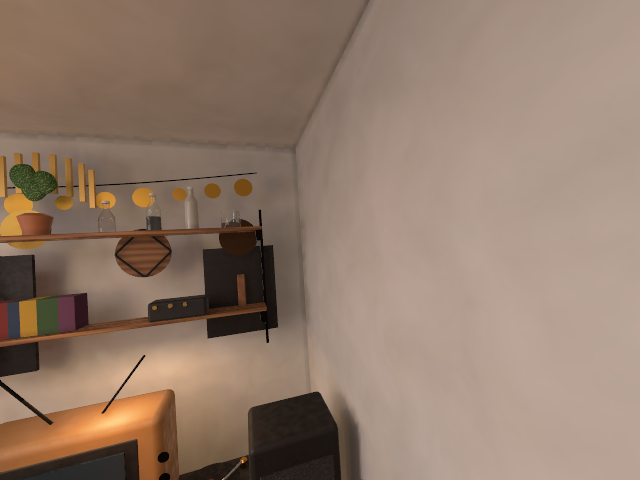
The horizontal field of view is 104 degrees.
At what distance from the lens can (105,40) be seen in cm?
111.0

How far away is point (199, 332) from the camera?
7.082 ft

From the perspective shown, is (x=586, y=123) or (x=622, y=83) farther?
(x=586, y=123)

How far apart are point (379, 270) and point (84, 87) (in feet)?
6.236

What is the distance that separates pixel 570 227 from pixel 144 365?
2.675 meters

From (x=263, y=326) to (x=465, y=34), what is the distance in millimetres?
2078

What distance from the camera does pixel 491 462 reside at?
1.963ft

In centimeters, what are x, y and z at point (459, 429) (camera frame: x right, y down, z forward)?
(38.5, 52.4, 68.6)

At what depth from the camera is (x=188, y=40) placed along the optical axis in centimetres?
113.8

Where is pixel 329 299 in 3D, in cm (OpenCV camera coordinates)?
(6.5, 41.0, 171.2)

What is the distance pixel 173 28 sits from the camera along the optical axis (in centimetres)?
107.3

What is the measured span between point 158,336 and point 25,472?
2.976ft

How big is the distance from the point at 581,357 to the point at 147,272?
2229 millimetres

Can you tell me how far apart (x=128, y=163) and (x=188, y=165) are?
17.57 inches

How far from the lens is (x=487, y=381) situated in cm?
59.6

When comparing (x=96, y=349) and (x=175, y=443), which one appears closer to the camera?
(x=175, y=443)

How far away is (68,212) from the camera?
6.312 ft

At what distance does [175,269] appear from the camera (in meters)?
2.122

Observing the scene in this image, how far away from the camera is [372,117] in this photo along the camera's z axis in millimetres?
1034

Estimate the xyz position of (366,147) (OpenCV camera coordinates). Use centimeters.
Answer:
(20.5, -40.8, 109.7)

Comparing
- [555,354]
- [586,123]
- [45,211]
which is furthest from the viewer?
[45,211]

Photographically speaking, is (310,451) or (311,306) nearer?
(310,451)

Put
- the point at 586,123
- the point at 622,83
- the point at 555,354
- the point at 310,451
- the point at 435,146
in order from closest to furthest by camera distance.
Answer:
the point at 622,83
the point at 586,123
the point at 555,354
the point at 435,146
the point at 310,451
